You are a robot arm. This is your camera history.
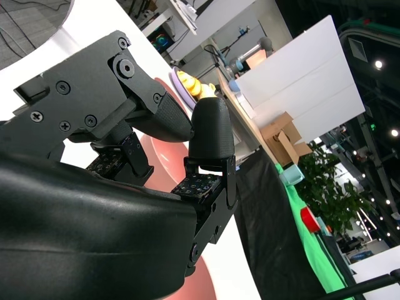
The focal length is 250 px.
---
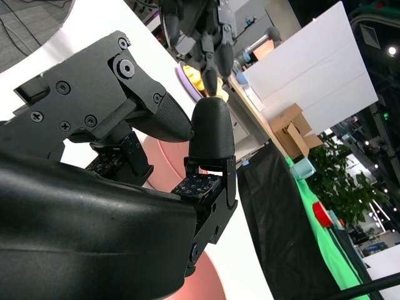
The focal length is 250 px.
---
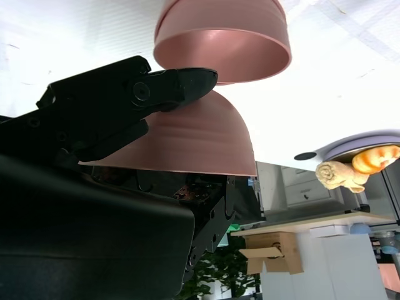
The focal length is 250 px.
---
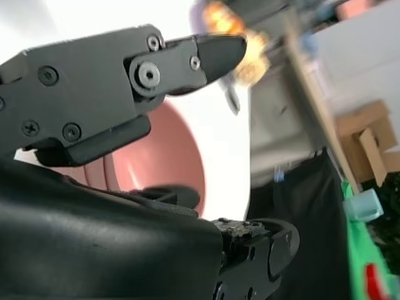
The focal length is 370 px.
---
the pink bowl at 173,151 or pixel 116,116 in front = pixel 116,116
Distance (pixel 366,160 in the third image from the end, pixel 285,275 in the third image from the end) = 4.4 m
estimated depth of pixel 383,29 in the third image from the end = 3.2 m
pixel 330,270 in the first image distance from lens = 0.8 m
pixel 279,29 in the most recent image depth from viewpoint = 1.9 m
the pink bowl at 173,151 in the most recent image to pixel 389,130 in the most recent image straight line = 2.0 m
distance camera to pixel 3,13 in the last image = 0.3 m
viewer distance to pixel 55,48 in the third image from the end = 0.4 m
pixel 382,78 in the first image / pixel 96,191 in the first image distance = 4.4 m
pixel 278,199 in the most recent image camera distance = 1.1 m
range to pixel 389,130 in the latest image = 2.0 m
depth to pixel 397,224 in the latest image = 3.3 m
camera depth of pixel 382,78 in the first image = 3.4 m
